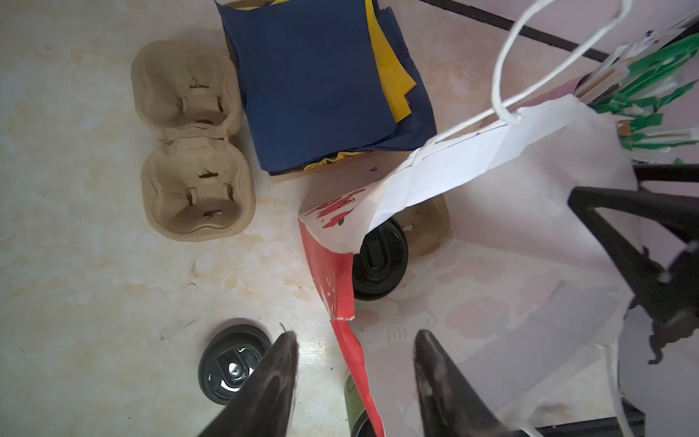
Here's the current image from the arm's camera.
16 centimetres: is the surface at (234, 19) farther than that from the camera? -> yes
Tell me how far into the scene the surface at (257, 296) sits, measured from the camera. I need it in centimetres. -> I'd say 34.8 centimetres.
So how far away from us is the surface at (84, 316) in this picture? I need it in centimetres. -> Roughly 29.9 centimetres.
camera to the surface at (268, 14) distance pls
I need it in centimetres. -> 31.7 centimetres, roughly.
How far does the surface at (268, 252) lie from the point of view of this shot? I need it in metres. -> It's roughly 0.353 metres from the lens.
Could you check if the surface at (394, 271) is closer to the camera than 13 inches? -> yes
